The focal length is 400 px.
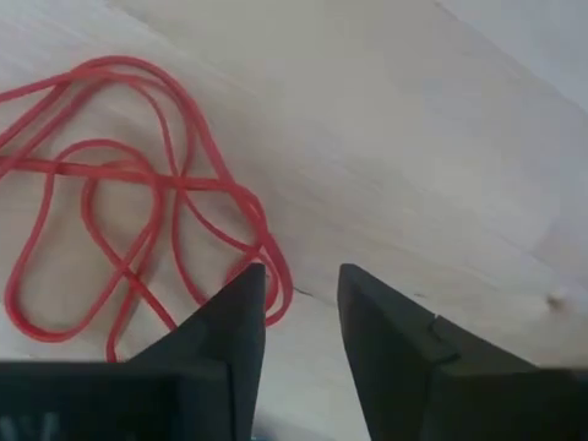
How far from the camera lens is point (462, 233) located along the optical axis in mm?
137

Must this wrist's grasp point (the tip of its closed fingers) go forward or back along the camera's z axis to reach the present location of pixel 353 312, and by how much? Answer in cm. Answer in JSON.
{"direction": "back", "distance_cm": 1.7}

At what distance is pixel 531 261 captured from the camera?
14.5 cm

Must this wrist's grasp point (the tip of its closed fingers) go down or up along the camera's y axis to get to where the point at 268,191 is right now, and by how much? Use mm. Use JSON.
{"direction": "up", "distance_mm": 28}

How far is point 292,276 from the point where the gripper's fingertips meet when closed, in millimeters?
20

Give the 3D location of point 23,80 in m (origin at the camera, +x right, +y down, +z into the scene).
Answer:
(-0.073, -0.038, 0.102)

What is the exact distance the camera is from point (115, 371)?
0.033 m

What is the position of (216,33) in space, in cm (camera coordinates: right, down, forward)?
(-2.2, -5.2, 10.9)

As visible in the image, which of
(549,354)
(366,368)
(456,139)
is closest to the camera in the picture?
(366,368)

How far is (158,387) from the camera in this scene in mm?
34

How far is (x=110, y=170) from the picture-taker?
0.366 ft

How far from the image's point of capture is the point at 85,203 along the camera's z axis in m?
0.112

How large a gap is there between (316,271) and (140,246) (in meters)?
0.056

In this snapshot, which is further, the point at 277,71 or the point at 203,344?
the point at 277,71

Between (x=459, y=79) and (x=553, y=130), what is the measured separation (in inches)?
1.48

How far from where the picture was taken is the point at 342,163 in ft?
0.407

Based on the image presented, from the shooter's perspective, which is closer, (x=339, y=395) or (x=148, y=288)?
(x=148, y=288)

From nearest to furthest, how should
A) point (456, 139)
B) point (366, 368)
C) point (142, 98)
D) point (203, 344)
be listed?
1. point (203, 344)
2. point (366, 368)
3. point (142, 98)
4. point (456, 139)

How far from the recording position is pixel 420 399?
6.4cm

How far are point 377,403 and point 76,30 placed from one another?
11.7cm

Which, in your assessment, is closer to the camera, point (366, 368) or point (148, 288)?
point (366, 368)

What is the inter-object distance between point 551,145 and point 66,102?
0.493ft

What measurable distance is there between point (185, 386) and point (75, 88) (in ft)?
0.331

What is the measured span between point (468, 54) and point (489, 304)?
0.278 ft

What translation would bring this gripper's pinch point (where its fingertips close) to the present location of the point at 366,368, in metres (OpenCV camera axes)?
(0.013, 0.012, -0.024)

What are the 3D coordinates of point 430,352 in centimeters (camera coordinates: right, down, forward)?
(2.1, 2.0, 6.3)

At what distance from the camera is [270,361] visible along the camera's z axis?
0.444 feet
